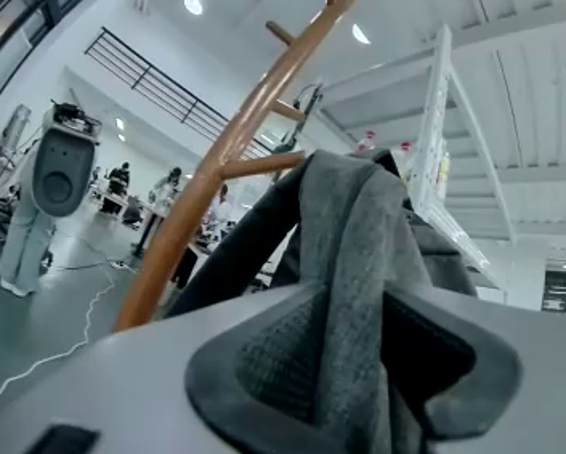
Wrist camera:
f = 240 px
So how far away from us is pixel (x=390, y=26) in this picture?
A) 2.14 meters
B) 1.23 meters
B

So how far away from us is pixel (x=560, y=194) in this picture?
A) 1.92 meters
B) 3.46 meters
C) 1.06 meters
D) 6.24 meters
A

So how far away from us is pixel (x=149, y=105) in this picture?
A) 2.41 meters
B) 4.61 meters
B

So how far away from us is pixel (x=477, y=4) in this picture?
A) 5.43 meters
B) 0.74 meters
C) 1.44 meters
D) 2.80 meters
B

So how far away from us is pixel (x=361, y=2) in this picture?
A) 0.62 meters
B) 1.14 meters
B

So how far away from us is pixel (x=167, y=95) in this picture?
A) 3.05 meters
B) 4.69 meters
B

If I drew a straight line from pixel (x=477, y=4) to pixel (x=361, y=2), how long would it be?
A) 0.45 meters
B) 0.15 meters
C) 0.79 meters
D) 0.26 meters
C

